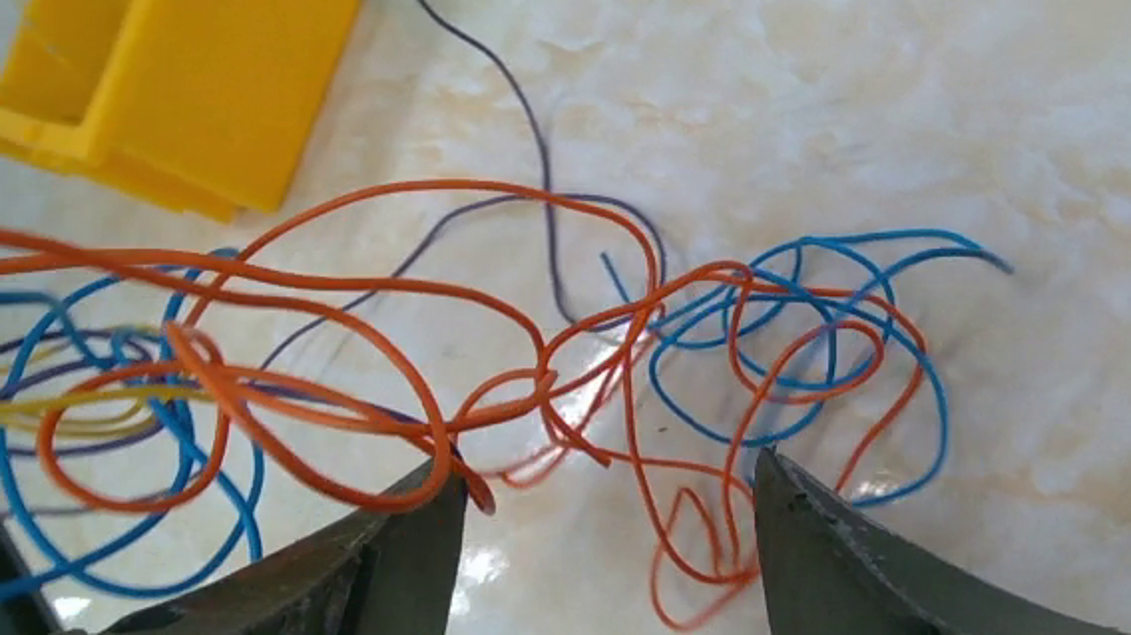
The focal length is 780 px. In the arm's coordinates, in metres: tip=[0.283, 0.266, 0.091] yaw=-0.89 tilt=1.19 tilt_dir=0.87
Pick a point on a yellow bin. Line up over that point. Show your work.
Yellow bin: at (184, 30)
Where the gripper would land: (726, 510)
Gap right in the picture ~ -0.164 m
Gap up in the picture ~ 0.158 m
Picture right, in the arm's axes = (cos(yaw), sin(yaw)) = (cos(-0.89), sin(-0.89)) = (0.629, -0.777)
Picture up, in the arm's axes = (-sin(yaw), cos(yaw)) = (0.777, 0.629)
Move = gap right * picture right + gap up * picture up = -0.164 * (0.629, -0.777) + 0.158 * (0.777, 0.629) = (0.020, 0.227) m
Target = tip + move = (0.283, 0.266) + (0.020, 0.227) = (0.303, 0.493) m
Distance to move = sqrt(0.020**2 + 0.227**2) = 0.228 m
Lined up before the move (within 0.02 m)? 0.228 >= 0.02, so no
